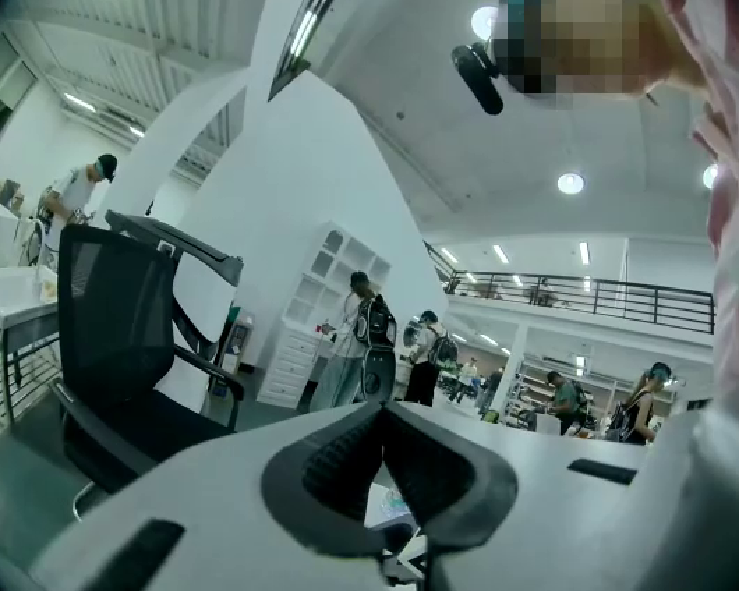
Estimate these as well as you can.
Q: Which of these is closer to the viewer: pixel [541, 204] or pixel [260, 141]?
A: pixel [260, 141]
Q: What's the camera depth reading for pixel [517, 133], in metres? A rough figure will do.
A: 3.3 m
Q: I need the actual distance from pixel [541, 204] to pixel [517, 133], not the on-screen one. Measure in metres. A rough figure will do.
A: 2.1 m
